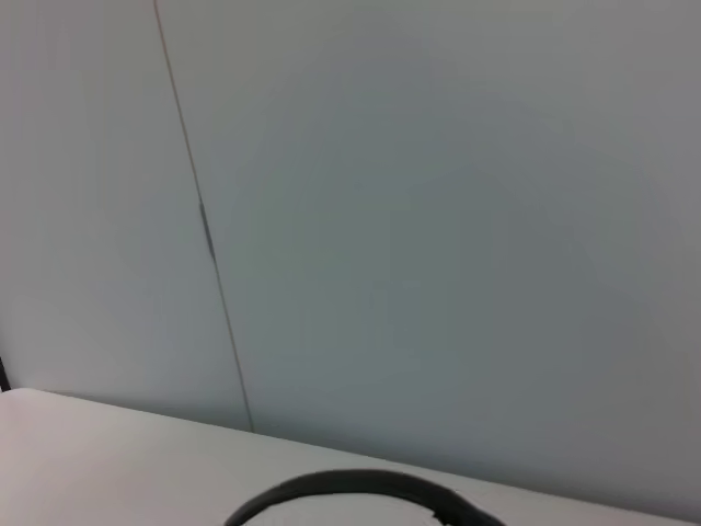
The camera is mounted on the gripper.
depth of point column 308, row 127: 47.8 centimeters
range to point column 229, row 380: 60.8 centimeters
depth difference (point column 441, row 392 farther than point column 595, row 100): 11.3 centimeters
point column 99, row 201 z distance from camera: 63.2 centimeters
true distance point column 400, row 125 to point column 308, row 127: 7.6 centimeters
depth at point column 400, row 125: 43.8 centimeters
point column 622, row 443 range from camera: 41.8 centimeters
